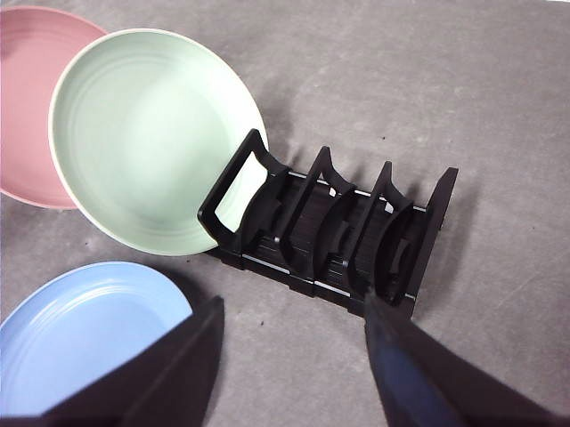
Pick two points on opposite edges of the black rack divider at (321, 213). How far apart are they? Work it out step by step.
Actual span ≈ 18.2 cm
Endpoints: (218, 179), (431, 249)
Span in the image = √((431 - 218)² + (249 - 179)²) = 224 px
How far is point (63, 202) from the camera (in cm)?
38.8
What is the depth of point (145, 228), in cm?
34.4
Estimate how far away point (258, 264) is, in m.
0.366
